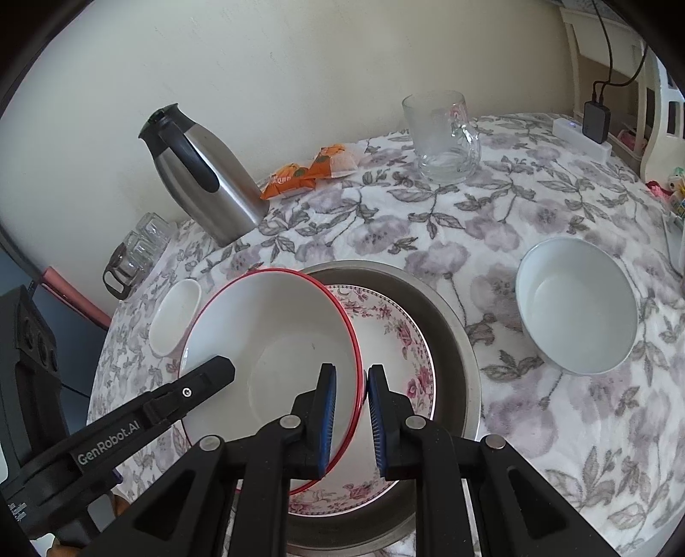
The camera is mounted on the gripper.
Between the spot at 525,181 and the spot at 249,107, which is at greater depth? the spot at 249,107
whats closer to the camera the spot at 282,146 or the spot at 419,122 the spot at 419,122
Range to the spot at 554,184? 24.2 centimeters
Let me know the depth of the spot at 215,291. 37.8 centimeters
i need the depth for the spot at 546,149 27.6 centimeters
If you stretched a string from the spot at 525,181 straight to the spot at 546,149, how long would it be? 12.1 centimeters
